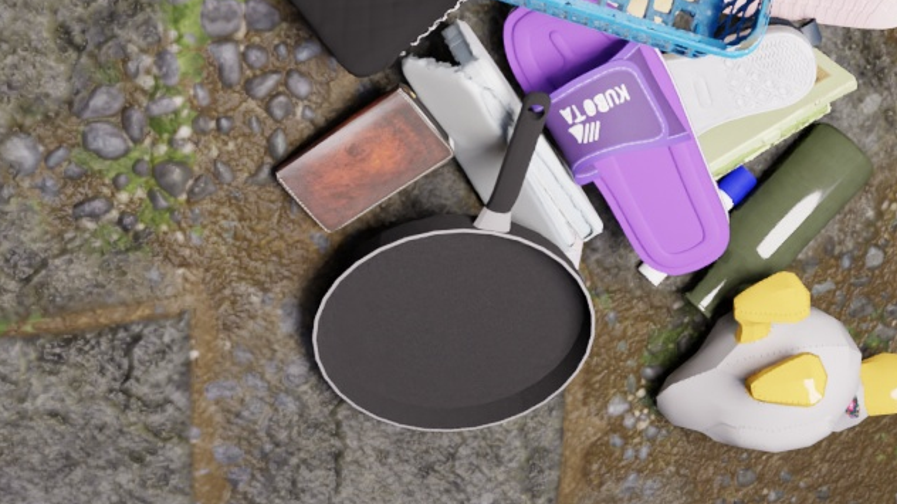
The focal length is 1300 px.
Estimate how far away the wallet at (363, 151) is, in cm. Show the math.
Edge pixels: (297, 205), (431, 118)
Physical size ~ 12.3 cm
Size in the image = sqrt((431 - 297)**2 + (205 - 118)**2) = 160 px
Distance from the camera = focal length * physical size / size in the image = 1300 * 12.3 / 160 = 99.9 cm
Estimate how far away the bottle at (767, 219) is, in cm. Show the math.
Edge pixels: (852, 140), (697, 307)
Physical size ~ 21.0 cm
Size in the image = sqrt((852 - 697)**2 + (307 - 140)**2) = 228 px
Distance from the camera = focal length * physical size / size in the image = 1300 * 21.0 / 228 = 119.7 cm
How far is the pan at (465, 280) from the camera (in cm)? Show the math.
Edge pixels: (312, 327), (548, 105)
Physical size ~ 25.6 cm
Size in the image = sqrt((548 - 312)**2 + (327 - 105)**2) = 324 px
Distance from the camera = focal length * physical size / size in the image = 1300 * 25.6 / 324 = 102.7 cm
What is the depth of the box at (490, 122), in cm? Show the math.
Edge pixels: (435, 59), (577, 267)
Physical size ~ 19.9 cm
Size in the image = sqrt((577 - 435)**2 + (267 - 59)**2) = 252 px
Distance from the camera = focal length * physical size / size in the image = 1300 * 19.9 / 252 = 102.7 cm
